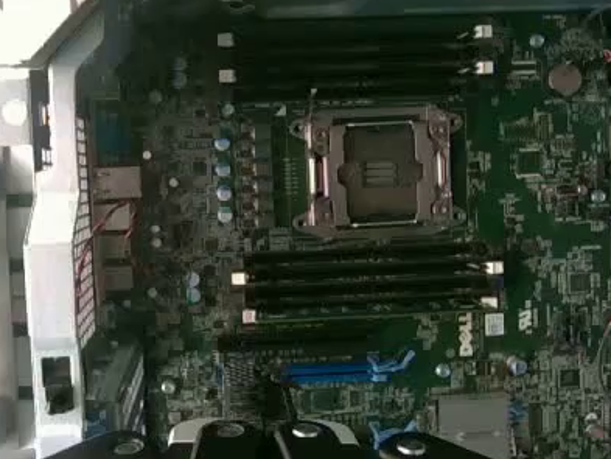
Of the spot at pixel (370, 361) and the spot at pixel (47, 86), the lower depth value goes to the spot at pixel (47, 86).
